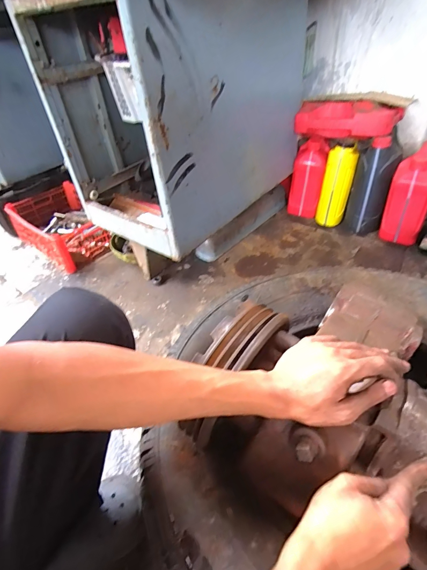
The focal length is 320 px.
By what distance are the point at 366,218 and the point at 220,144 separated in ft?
1.946

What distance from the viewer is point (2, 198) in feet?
3.819

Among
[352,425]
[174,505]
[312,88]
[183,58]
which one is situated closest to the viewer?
[352,425]

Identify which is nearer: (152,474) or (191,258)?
(152,474)

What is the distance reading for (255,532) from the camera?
1.346ft

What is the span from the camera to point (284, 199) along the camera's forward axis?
1.283 m

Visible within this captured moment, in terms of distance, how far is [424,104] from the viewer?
3.172 ft

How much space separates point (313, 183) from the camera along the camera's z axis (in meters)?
1.142

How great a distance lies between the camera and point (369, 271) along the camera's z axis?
718 millimetres

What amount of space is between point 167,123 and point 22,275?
2.763 feet

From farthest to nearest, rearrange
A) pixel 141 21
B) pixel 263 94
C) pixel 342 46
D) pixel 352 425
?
1. pixel 342 46
2. pixel 263 94
3. pixel 141 21
4. pixel 352 425

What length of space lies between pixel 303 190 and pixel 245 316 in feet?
2.859

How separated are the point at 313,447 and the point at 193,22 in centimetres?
74.2

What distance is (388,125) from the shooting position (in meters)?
0.895

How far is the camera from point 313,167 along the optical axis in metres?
1.102

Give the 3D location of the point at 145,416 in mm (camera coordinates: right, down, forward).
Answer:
(-63, 121, 306)

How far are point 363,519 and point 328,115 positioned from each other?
102.7 cm

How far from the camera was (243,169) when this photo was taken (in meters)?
0.900

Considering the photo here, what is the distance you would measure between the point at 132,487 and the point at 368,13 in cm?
131.9

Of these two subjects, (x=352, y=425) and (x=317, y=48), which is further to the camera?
(x=317, y=48)

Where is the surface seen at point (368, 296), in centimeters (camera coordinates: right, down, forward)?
(25.3, 1.8, 53.4)

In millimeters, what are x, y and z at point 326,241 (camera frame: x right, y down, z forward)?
(389, -150, 1110)

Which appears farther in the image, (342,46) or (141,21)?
(342,46)
